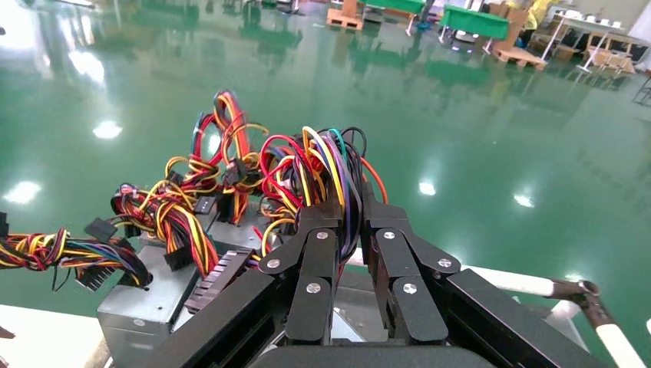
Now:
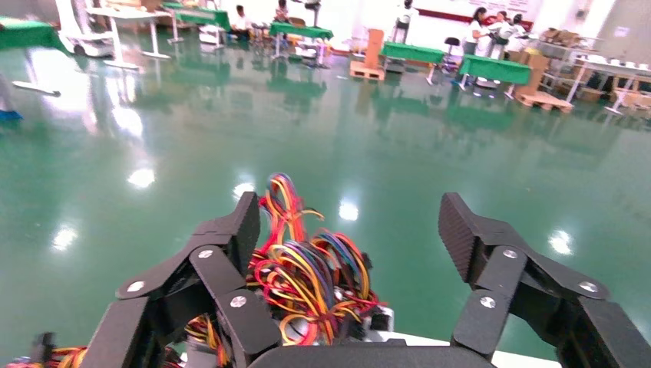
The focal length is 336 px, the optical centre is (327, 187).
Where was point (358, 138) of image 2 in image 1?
[334, 90]
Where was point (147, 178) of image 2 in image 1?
[112, 127]
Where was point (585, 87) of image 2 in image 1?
[560, 44]
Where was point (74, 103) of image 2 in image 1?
[21, 42]
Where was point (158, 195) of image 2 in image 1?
[125, 143]
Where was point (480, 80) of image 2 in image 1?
[459, 33]
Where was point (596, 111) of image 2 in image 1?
[568, 69]
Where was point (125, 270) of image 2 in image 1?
[93, 213]
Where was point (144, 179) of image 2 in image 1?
[109, 127]
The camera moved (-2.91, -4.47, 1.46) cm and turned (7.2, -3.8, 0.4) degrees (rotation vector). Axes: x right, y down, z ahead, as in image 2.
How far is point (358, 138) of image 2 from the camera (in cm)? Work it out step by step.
Same point in image 1: (334, 90)
Lens distortion: small
With the camera's turn undone = (334, 90) rotated by (-7.2, 3.8, -0.4) degrees = (355, 134)
Disparity in y = 134 - 138 = -4 px, too small to triangulate
Depth by eye ≈ 322.9 cm
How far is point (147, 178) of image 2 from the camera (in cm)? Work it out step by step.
Same point in image 1: (112, 127)
Lens distortion: small
With the camera's turn undone = (112, 127) rotated by (-7.2, 3.8, -0.4) degrees = (145, 173)
Disparity in y = 173 - 178 = -5 px, too small to triangulate
Depth by eye ≈ 224.0 cm
